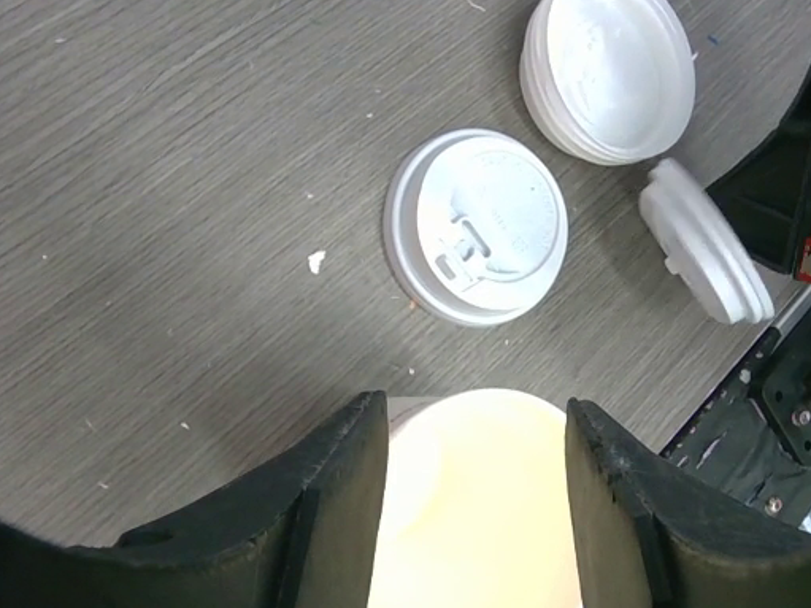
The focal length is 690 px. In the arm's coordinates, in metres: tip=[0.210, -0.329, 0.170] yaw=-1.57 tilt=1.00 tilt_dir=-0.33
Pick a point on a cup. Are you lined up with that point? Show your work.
Cup: pixel (473, 591)
Spot straight below the gripper: (309, 385)
Gap right in the image: about 0.031 m
Gap up in the image: about -0.062 m
Image right, in the arm's axes = (cos(yaw), sin(yaw)) = (cos(-1.57), sin(-1.57)) = (0.001, -1.000)
Image up, in the arm's axes = (-sin(yaw), cos(yaw)) = (1.000, 0.001)
Move = gap right * image right + gap up * image up = 0.031 * (0.001, -1.000) + (-0.062) * (1.000, 0.001) = (-0.062, -0.031) m
Target = tip + move = (0.210, -0.329) + (-0.062, -0.031) = (0.148, -0.360) m
Distance to move = sqrt((-0.062)^2 + (-0.031)^2) = 0.069 m
Lined up (within 0.02 m)? 0.069 >= 0.02, so no
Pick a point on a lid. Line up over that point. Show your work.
Lid: pixel (473, 218)
Spot straight below the gripper: (309, 385)
Gap right in the image: about 0.066 m
Gap up in the image: about 0.073 m
Image right, in the arm's axes = (cos(yaw), sin(yaw)) = (cos(-1.57), sin(-1.57)) = (0.001, -1.000)
Image up, in the arm's axes = (-sin(yaw), cos(yaw)) = (1.000, 0.001)
Move = gap right * image right + gap up * image up = 0.066 * (0.001, -1.000) + 0.073 * (1.000, 0.001) = (0.073, -0.066) m
Target = tip + move = (0.210, -0.329) + (0.073, -0.066) = (0.283, -0.395) m
Distance to move = sqrt(0.073^2 + (-0.066)^2) = 0.098 m
Lined up to begin with (within 0.02 m)? 0.098 >= 0.02, so no
